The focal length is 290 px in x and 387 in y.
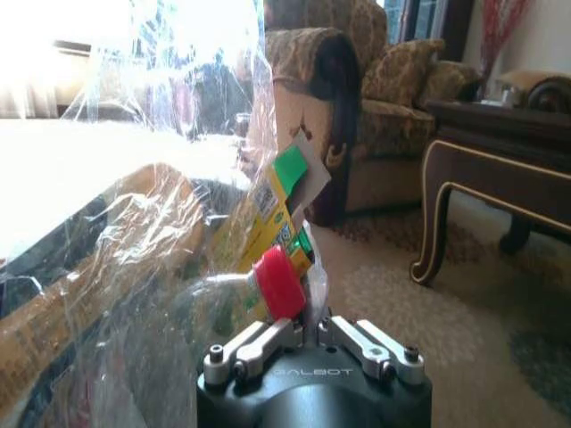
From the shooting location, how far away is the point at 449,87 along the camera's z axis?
163.2 centimetres

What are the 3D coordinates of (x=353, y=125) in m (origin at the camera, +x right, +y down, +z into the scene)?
(0.306, -0.329, 1.359)

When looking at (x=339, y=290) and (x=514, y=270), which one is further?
(x=514, y=270)

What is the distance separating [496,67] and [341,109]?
219.9cm

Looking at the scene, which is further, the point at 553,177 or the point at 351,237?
the point at 351,237

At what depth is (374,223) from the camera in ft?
5.059

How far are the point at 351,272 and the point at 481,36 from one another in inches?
105.58

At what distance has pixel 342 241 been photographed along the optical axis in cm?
132.4

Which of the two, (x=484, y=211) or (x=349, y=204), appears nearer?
(x=349, y=204)

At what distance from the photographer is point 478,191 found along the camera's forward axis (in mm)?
906

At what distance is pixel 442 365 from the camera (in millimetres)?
779

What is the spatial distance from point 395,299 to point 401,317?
0.083m

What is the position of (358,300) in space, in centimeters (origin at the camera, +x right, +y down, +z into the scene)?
(23.6, 20.5, 98.1)

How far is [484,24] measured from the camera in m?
2.581

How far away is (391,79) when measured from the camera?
1.787 meters

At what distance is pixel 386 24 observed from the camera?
210.4cm

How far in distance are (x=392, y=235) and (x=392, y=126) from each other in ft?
1.331

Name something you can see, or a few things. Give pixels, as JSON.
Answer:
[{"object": "clear bottle", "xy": [224, 308]}, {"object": "yellow bottle", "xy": [268, 215]}]
